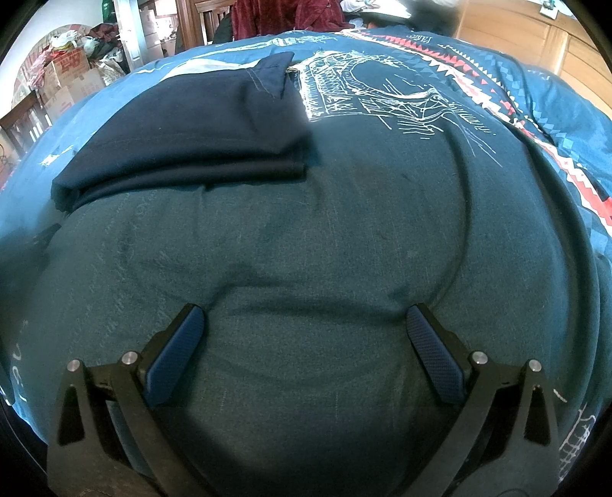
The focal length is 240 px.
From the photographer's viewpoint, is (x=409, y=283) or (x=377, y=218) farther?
(x=377, y=218)

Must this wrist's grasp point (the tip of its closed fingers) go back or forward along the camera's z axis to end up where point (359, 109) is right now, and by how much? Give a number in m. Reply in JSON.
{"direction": "forward", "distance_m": 0.057}

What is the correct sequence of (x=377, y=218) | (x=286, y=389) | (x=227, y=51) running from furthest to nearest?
(x=227, y=51), (x=377, y=218), (x=286, y=389)

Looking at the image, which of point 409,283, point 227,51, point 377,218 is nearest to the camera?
point 409,283

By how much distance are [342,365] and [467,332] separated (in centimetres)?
5.8

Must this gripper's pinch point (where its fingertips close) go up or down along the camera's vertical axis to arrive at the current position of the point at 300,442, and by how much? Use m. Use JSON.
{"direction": "down", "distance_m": 0.038}

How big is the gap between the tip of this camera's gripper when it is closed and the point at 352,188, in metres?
0.075

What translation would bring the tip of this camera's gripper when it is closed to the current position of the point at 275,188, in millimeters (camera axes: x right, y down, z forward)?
(-16, -70, 8)

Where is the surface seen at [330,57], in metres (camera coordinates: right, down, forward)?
(0.049, -0.311, 0.298)

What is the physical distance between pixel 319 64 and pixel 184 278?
0.360 m

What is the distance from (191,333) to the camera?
8.6 centimetres

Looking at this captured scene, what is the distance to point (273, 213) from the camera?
12.6 centimetres

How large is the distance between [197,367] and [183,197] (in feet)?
0.330

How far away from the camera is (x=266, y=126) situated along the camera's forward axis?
14.6cm

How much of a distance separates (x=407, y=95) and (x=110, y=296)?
0.305 meters

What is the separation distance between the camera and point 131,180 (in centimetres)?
13.6

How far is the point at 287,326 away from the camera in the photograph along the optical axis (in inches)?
3.64

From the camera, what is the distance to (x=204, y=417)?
0.071m

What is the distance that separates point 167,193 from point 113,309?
3.21 inches

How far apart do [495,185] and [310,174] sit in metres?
0.127

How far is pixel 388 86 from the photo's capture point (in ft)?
0.704

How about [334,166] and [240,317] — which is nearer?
[240,317]

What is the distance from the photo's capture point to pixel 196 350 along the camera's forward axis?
0.289ft

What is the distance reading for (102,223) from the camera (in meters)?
0.121

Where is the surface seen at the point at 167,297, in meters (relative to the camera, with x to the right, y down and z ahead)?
(-0.064, 0.026, 0.099)

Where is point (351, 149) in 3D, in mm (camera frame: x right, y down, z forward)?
(35, -66, 153)
